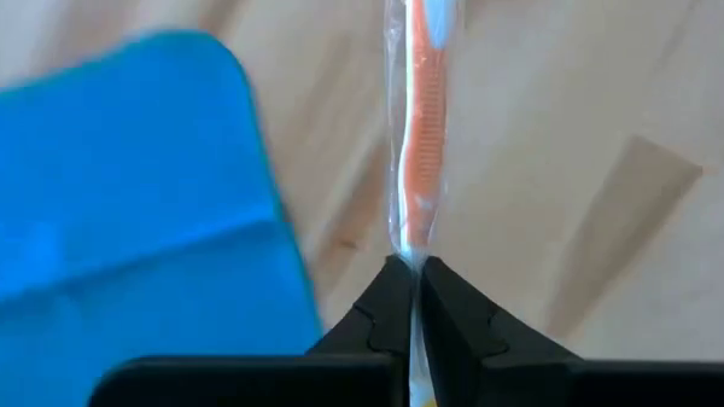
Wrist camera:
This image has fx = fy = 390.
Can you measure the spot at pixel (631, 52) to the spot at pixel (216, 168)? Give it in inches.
About 7.8in, straight-line.
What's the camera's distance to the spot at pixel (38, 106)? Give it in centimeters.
That's 20.1cm.
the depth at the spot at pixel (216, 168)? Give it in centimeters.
19.1cm.
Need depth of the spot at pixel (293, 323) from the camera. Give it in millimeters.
185mm.
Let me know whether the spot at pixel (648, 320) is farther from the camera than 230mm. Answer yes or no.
no
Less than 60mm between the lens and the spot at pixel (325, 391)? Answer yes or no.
yes
